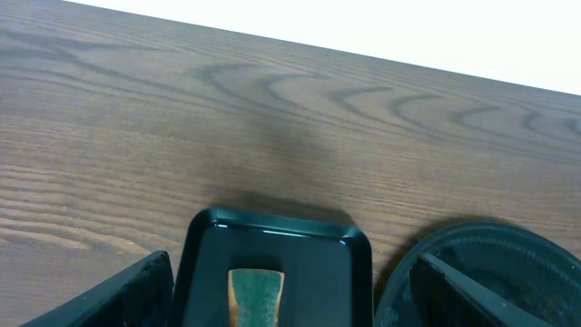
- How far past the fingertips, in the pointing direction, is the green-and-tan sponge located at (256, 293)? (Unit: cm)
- Close to 12.5 centimeters.
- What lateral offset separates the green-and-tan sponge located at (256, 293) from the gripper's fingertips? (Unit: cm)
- Just about 3.4 centimeters to the left.
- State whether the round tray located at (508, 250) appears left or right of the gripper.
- Right, judging by the image.
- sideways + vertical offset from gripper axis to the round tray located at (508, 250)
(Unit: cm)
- It's 27.5 centimeters to the right and 19.0 centimeters down in the gripper's frame.
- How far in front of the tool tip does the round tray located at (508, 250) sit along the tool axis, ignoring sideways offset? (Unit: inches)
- It's 8.5 inches.
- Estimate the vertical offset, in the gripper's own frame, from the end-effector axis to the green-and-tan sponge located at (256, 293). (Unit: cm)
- You'd move 16.0 centimeters down.
